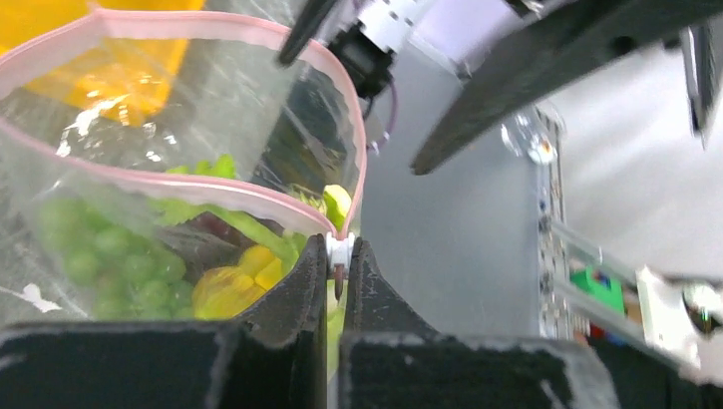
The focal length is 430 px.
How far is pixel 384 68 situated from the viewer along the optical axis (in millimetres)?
504

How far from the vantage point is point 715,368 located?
92.6 centimetres

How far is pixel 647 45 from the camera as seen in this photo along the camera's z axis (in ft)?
0.438

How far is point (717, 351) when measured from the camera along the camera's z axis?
2.933ft

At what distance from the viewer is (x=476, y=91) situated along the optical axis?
0.166 metres

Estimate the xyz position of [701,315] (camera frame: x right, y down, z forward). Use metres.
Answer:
(0.619, 0.202, 0.777)

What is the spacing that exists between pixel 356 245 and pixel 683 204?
166.6 cm

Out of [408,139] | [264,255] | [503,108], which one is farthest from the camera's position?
[408,139]

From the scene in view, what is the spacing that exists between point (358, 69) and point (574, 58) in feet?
1.262

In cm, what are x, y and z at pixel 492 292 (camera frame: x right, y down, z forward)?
(20.0, 13.5, 66.0)

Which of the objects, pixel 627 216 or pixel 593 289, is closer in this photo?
pixel 593 289

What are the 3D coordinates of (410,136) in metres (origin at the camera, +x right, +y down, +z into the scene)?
(0.079, -0.111, 0.698)

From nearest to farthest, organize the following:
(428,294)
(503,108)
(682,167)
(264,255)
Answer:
1. (503,108)
2. (264,255)
3. (428,294)
4. (682,167)

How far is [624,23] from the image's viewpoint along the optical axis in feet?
0.419

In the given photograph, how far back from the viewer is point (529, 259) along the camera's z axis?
74.2 centimetres

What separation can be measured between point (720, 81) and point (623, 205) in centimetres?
101.0

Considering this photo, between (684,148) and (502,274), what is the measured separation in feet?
2.927

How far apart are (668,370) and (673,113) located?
64.4 cm

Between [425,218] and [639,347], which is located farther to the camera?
[639,347]

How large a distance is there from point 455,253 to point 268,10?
0.461 metres

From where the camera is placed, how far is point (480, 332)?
24.23 inches

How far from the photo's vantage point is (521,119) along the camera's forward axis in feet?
2.758

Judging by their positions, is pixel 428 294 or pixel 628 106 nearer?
pixel 428 294
